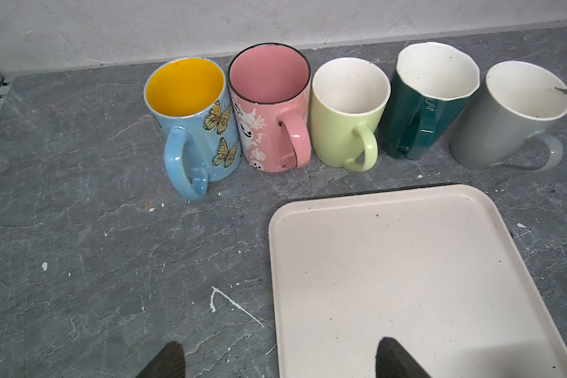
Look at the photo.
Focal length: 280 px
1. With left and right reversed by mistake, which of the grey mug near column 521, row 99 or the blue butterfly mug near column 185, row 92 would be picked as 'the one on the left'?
The grey mug.
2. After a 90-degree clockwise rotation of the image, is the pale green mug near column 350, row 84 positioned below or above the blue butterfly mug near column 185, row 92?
Below.
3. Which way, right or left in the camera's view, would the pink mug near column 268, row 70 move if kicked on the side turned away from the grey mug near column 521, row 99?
Right.
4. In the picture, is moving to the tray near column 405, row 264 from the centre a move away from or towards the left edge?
Away from.
